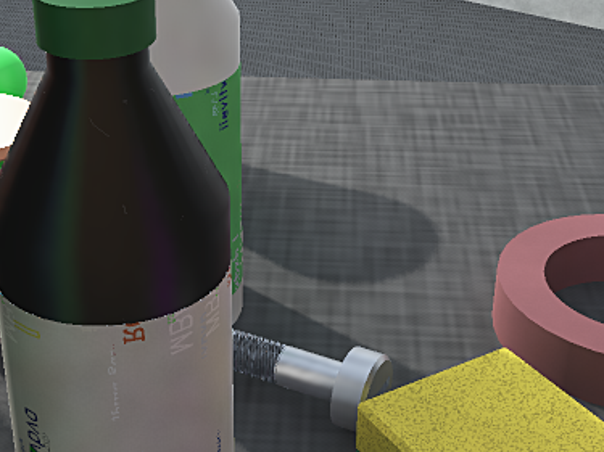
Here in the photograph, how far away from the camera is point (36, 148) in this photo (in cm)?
28.9

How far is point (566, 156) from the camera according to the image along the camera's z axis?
25.39 inches

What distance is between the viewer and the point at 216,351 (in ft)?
1.055

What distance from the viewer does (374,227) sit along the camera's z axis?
0.574m

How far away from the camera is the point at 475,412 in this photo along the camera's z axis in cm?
40.8

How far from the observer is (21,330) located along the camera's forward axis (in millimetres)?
305

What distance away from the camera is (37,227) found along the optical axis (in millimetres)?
288
